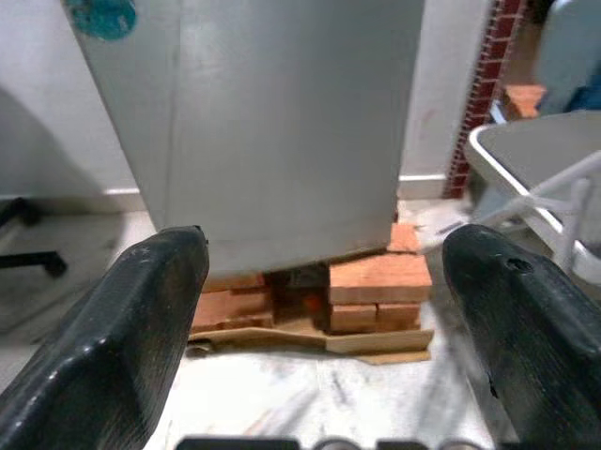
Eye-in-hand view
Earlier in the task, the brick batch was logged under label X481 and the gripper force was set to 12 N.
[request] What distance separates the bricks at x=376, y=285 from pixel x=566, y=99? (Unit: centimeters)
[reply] 61.3 centimeters
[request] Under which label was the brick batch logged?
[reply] X481
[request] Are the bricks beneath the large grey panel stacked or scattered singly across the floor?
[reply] Stacked
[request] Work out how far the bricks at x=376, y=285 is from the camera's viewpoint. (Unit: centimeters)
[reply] 77.9 centimeters
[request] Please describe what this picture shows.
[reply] Two black gripper fingers frame a large grey panel positioned over reddish-orange bricks and a piece of cardboard on a pale floor, with a white wall behind.
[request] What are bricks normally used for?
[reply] Building walls and other structures
